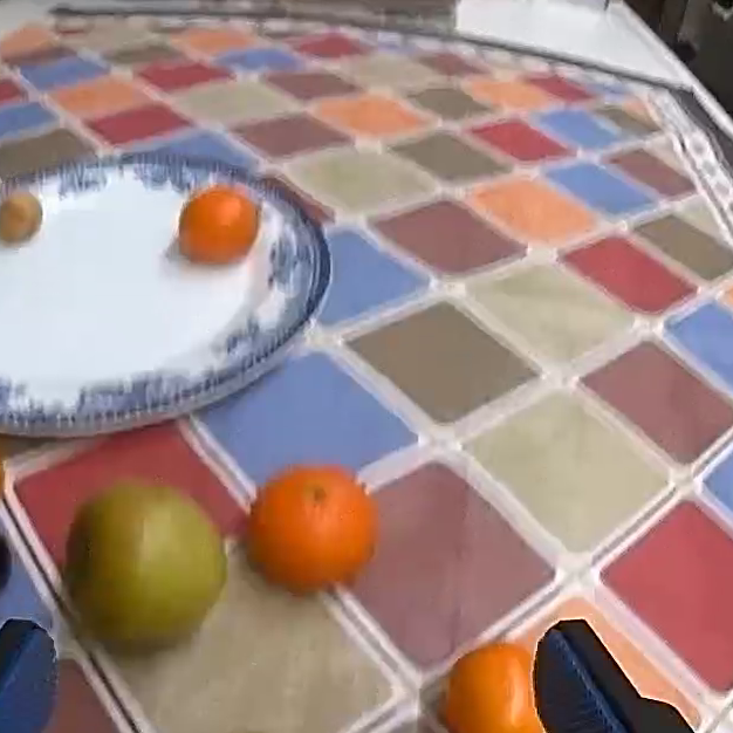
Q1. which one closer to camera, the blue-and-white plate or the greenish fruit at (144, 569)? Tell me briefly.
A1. Closer: the greenish fruit

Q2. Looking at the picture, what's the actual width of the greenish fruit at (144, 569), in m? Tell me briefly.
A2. I'd say 0.047 m.

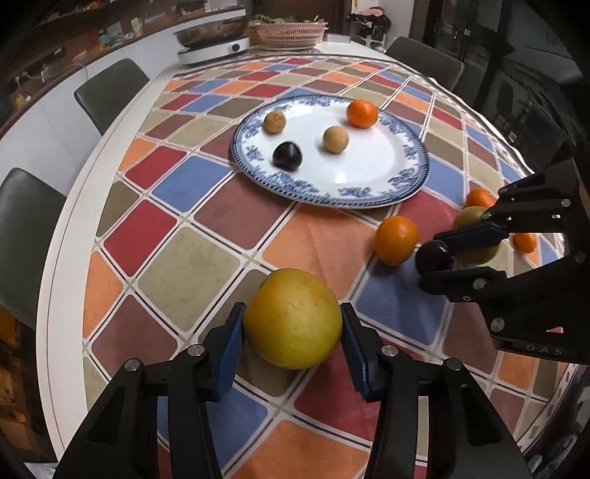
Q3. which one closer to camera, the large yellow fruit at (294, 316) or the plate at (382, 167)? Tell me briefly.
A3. Closer: the large yellow fruit

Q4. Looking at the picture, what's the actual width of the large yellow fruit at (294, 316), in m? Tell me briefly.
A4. I'd say 0.044 m.

